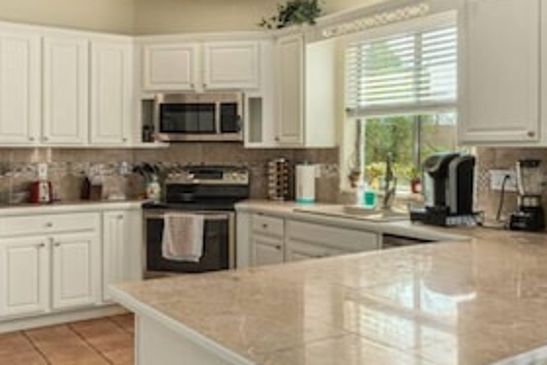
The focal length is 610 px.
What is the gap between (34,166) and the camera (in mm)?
4960

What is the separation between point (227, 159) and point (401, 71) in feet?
5.69

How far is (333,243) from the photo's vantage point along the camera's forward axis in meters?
3.79

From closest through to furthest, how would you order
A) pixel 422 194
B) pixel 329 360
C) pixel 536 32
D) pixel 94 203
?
1. pixel 329 360
2. pixel 536 32
3. pixel 422 194
4. pixel 94 203

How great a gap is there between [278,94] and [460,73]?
5.61 feet

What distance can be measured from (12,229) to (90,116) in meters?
1.11

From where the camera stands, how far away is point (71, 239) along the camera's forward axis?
458 centimetres

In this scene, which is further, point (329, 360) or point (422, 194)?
point (422, 194)

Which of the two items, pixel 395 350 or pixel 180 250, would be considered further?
pixel 180 250

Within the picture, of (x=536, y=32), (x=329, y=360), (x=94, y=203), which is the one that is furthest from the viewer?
(x=94, y=203)

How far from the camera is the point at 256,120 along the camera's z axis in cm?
492

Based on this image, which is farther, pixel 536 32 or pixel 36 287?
pixel 36 287

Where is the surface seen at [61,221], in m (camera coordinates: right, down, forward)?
(-1.61, 0.29, 4.54)

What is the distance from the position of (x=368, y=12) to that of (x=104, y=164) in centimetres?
267

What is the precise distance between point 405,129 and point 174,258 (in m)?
1.99

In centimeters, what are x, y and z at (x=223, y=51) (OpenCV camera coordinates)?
(-41, -107, 484)

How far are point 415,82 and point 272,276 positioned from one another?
8.20 feet

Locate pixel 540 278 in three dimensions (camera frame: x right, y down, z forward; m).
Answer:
(0.88, 0.31, 2.08)

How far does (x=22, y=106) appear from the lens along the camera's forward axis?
4.58m

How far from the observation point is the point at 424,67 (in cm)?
406

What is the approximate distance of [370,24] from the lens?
3951 mm

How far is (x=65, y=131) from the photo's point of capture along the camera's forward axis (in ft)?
15.7

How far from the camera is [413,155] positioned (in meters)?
4.21
